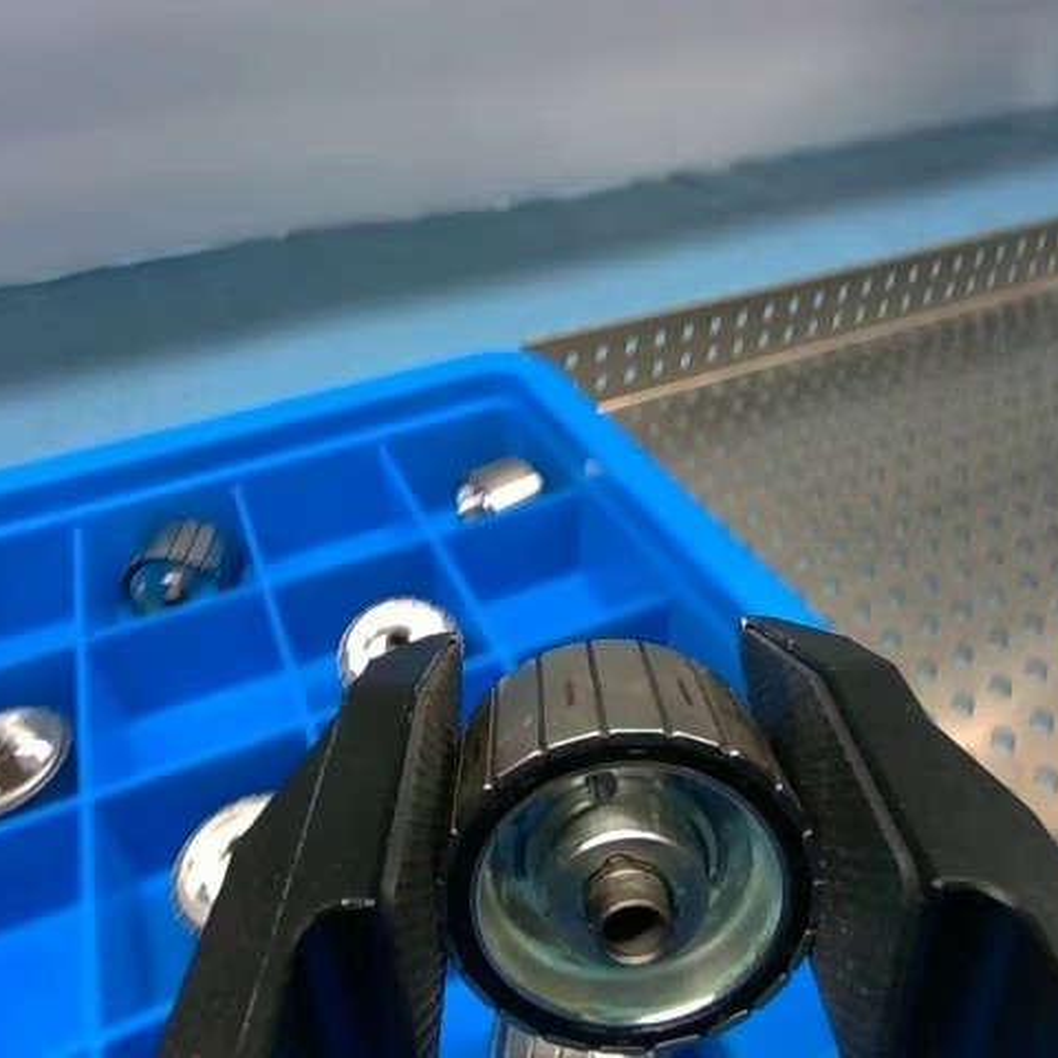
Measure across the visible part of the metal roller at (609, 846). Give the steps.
Real size ≈ 3.1 cm
Edges: (450, 846), (810, 846)
Size in pixels = 810 − 450 = 360 px
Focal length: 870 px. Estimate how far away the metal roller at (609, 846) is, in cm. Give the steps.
Distance from the camera = focal length × real size ÷ size in pixels = 870 × 3.1 ÷ 360 = 7.5 cm
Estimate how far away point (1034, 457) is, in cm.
36.4
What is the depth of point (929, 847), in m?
0.060
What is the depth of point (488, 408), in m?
0.305
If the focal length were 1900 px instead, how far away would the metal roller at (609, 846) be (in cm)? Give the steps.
Distance from the camera = focal length × real size ÷ size in pixels = 1900 × 3.1 ÷ 360 = 16.4 cm
